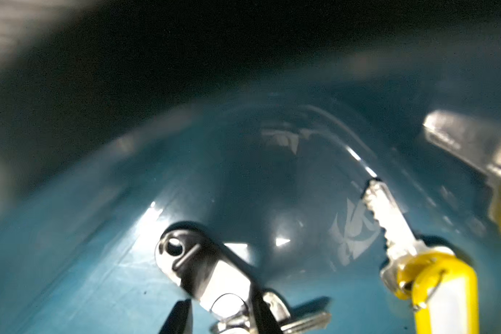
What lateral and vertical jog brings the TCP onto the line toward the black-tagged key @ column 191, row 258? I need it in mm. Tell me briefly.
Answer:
Approximately 16 mm left and 15 mm up.
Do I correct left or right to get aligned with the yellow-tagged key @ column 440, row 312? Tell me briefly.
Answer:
Easy: right.
